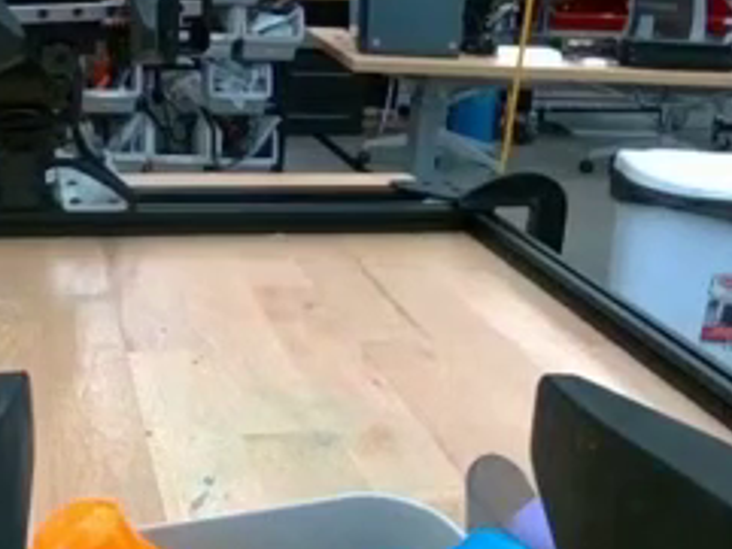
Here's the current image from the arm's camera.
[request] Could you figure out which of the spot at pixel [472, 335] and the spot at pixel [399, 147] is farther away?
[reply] The spot at pixel [399, 147]
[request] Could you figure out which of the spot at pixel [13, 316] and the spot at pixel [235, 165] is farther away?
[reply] The spot at pixel [235, 165]
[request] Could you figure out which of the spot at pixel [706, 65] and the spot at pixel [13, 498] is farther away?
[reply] The spot at pixel [706, 65]
